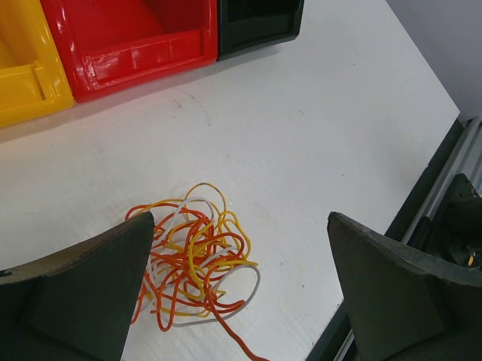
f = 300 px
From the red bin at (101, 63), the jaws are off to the right as seen in the photo.
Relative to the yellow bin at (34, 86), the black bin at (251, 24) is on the right in the image.
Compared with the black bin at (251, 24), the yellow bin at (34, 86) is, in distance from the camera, closer.
